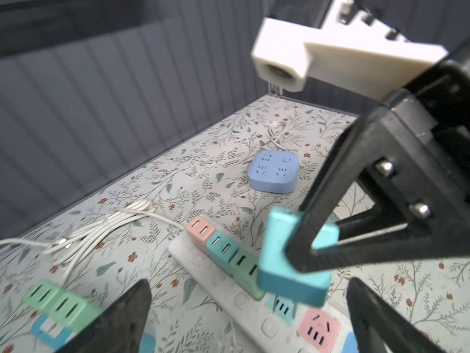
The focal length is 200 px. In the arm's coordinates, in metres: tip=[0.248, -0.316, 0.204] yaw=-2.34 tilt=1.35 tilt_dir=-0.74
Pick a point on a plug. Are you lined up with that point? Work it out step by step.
Plug: pixel (292, 275)
Where the gripper would land if it went straight down: below the picture
Gap right in the picture: about 0.024 m
Gap up in the picture: about 0.012 m
Picture right, in the arm's axes = (cos(yaw), sin(yaw)) = (cos(-2.34), sin(-2.34)) = (-0.696, -0.718)
Picture up, in the arm's axes = (-sin(yaw), cos(yaw)) = (0.718, -0.696)
Move = gap right * picture right + gap up * picture up = 0.024 * (-0.696, -0.718) + 0.012 * (0.718, -0.696) = (-0.008, -0.026) m
Target = tip + move = (0.248, -0.316) + (-0.008, -0.026) = (0.240, -0.342) m
Distance to move = sqrt((-0.008)^2 + (-0.026)^2) = 0.027 m
Lined up (within 0.02 m)? 0.027 >= 0.02, so no
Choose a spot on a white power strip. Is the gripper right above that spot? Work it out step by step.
White power strip: pixel (241, 305)
Where the gripper would land if it went straight down: below the picture
Gap right in the picture: about -0.031 m
Gap up in the picture: about 0.052 m
Picture right, in the arm's axes = (cos(yaw), sin(yaw)) = (cos(-2.34), sin(-2.34)) = (-0.696, -0.718)
Picture up, in the arm's axes = (-sin(yaw), cos(yaw)) = (0.718, -0.696)
Move = gap right * picture right + gap up * picture up = -0.031 * (-0.696, -0.718) + 0.052 * (0.718, -0.696) = (0.059, -0.014) m
Target = tip + move = (0.248, -0.316) + (0.059, -0.014) = (0.307, -0.330) m
Distance to move = sqrt(0.059^2 + (-0.014)^2) = 0.061 m
Lined up (within 0.02 m)? 0.061 >= 0.02, so no
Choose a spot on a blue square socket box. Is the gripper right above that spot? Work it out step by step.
Blue square socket box: pixel (272, 173)
Where the gripper would land if it went straight down: below the picture
Gap right in the picture: about 0.030 m
Gap up in the picture: about 0.268 m
Picture right, in the arm's axes = (cos(yaw), sin(yaw)) = (cos(-2.34), sin(-2.34)) = (-0.696, -0.718)
Picture up, in the arm's axes = (-sin(yaw), cos(yaw)) = (0.718, -0.696)
Move = gap right * picture right + gap up * picture up = 0.030 * (-0.696, -0.718) + 0.268 * (0.718, -0.696) = (0.172, -0.208) m
Target = tip + move = (0.248, -0.316) + (0.172, -0.208) = (0.420, -0.524) m
Distance to move = sqrt(0.172^2 + (-0.208)^2) = 0.270 m
Lined up (within 0.02 m)? 0.270 >= 0.02, so no
